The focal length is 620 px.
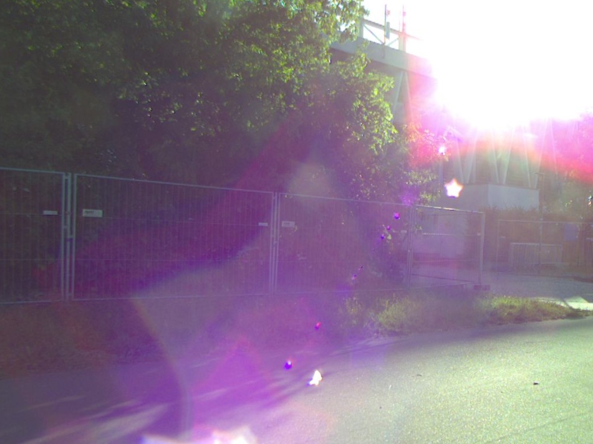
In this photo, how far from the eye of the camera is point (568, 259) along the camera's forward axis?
98.0 ft

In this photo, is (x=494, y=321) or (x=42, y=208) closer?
(x=494, y=321)

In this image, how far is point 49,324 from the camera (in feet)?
24.8

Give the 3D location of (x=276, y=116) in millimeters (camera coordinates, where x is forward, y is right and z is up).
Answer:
(11249, -328, 1818)

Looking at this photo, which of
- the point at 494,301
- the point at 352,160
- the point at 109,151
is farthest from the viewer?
the point at 352,160

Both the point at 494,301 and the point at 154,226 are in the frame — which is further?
the point at 154,226

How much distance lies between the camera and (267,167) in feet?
43.0

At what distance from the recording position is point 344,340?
7680mm

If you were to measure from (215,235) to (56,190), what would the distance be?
122 inches

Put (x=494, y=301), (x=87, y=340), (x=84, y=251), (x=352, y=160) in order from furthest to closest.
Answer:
(x=352, y=160)
(x=494, y=301)
(x=84, y=251)
(x=87, y=340)

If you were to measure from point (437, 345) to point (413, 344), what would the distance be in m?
0.31

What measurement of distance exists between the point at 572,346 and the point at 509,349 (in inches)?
37.6

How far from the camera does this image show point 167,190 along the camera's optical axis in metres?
12.4

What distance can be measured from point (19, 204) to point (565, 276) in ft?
57.7

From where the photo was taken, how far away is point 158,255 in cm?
1143

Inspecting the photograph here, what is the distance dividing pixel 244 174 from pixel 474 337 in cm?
664

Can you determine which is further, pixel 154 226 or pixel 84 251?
pixel 154 226

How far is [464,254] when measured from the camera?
26504mm

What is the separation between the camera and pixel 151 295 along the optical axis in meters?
9.82

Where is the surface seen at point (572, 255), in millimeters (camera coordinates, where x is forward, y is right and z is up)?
(30491, 14217, -1622)

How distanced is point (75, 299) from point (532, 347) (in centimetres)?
670

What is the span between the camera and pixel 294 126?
11460 mm

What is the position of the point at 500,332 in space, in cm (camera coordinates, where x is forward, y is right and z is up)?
(849, 291, -152)
